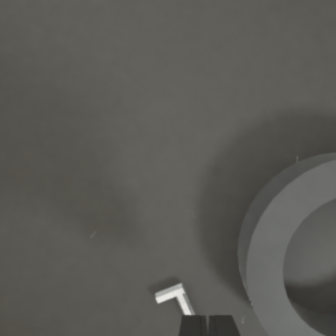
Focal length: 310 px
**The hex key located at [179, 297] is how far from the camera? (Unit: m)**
Its depth is about 0.173 m.

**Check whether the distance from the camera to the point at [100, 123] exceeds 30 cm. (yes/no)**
no

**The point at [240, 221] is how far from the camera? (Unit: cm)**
It's 17.2 cm away.

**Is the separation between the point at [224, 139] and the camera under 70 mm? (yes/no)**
no

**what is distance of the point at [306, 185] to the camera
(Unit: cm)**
14.5 cm, roughly.

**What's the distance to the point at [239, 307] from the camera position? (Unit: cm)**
17.8 cm or so.

